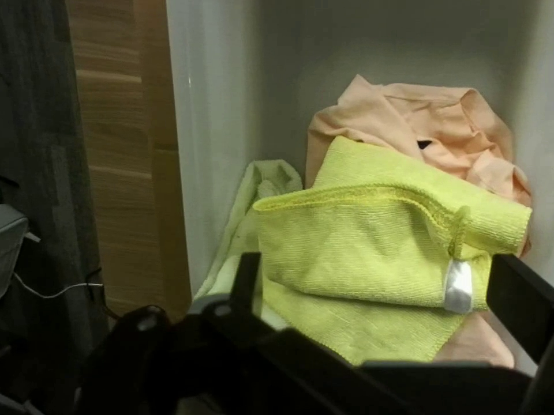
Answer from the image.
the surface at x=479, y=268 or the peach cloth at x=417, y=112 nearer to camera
the surface at x=479, y=268
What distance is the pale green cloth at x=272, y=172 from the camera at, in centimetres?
around 38.0 centimetres
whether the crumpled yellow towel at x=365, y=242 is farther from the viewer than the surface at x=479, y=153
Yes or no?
no
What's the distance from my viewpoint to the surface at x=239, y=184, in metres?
around 0.384 metres
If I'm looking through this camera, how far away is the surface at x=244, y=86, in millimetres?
around 363 millimetres
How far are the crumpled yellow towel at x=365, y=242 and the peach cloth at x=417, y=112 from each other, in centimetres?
around 12.4 centimetres
